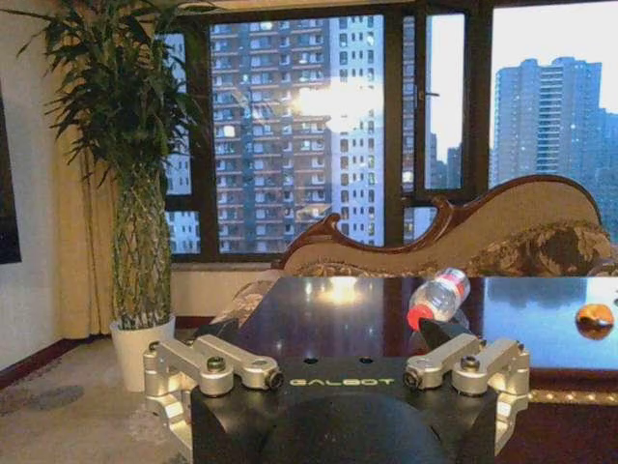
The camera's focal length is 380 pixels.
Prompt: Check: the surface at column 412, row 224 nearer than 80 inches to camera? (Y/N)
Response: N

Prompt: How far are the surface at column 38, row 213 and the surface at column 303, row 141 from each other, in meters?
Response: approx 1.533 meters

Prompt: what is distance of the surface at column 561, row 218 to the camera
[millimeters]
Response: The depth is 1739 millimeters.

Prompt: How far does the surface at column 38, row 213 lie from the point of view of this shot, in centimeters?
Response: 194.7 centimeters from the camera.

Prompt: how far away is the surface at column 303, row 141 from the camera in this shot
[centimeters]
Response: 248.2 centimeters, roughly.

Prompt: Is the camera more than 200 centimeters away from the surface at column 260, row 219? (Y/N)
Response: Y

